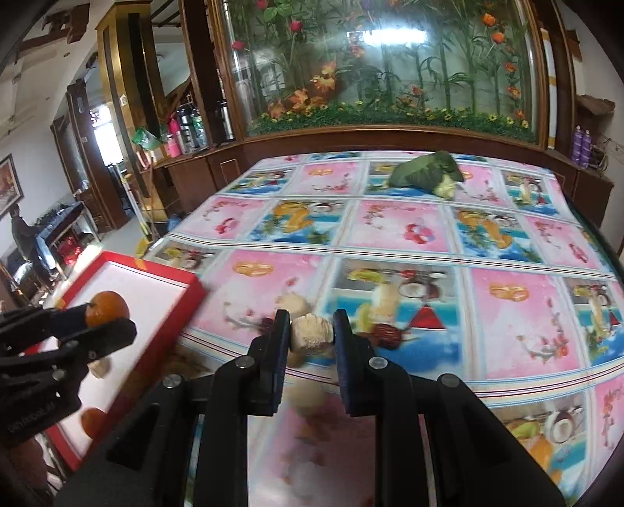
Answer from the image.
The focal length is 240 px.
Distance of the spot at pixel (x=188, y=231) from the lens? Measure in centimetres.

37.3 centimetres

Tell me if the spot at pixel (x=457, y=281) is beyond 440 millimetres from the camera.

no

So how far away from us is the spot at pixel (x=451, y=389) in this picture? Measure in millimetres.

59 millimetres

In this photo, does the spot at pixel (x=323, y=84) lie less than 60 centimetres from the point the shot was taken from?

no

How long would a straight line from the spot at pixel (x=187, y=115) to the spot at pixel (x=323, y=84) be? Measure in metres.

1.057 metres

